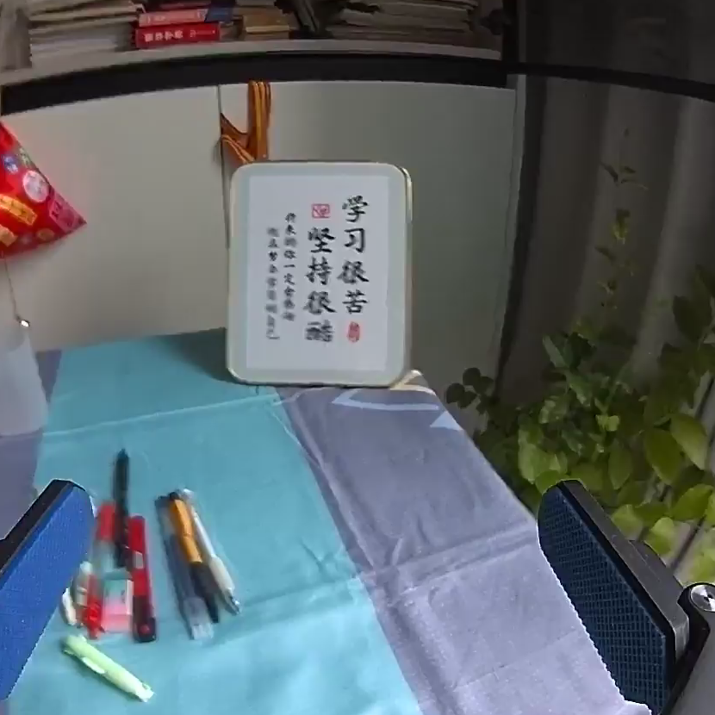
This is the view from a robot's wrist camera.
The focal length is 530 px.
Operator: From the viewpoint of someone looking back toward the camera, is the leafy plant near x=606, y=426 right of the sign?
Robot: no
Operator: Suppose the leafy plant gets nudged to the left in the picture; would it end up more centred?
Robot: yes
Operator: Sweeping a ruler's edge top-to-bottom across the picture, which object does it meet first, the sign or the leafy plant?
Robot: the sign
